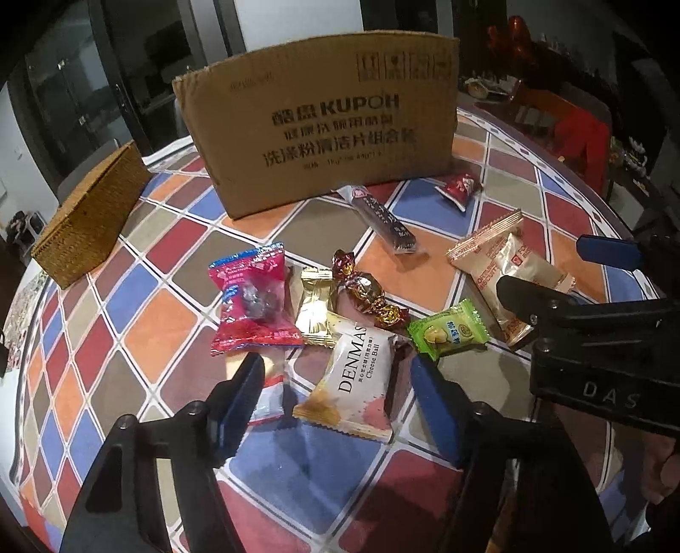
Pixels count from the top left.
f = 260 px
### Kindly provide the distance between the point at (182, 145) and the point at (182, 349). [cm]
roughly 55.3 cm

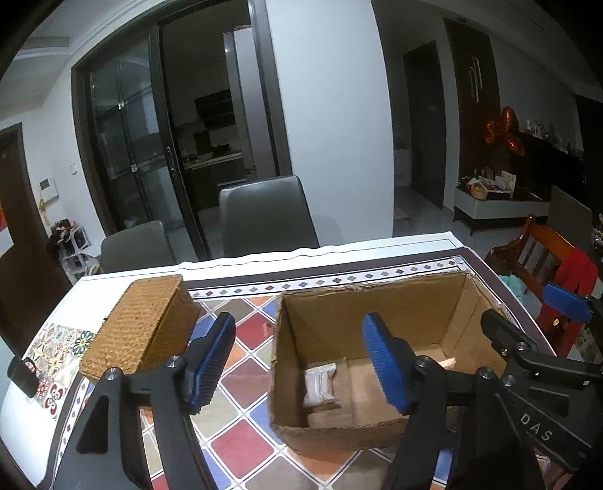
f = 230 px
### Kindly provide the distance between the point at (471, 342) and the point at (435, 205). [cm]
roughly 288.2 cm

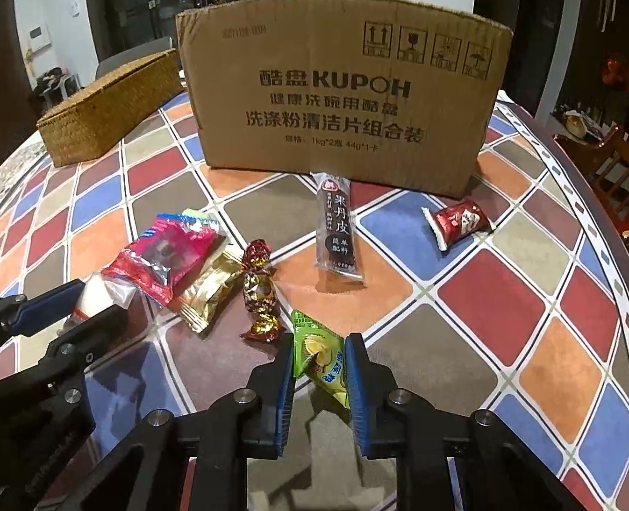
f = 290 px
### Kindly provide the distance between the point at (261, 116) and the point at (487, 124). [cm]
roughly 16.6 cm

